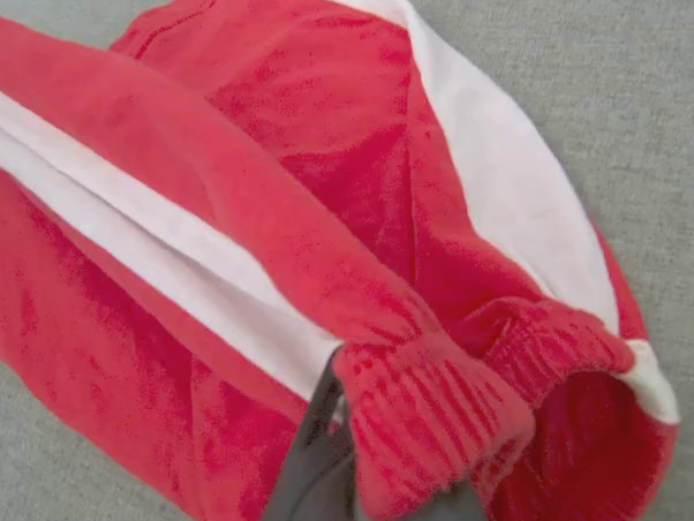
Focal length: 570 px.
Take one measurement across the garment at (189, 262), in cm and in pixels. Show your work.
Physical size ≈ 19.4 cm
Endpoints: (55, 413), (414, 10)
Size in pixels = √((414 − 55)² + (413 − 10)²) = 540 px
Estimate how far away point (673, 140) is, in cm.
17.4
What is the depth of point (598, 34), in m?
0.203
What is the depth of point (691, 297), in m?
0.151
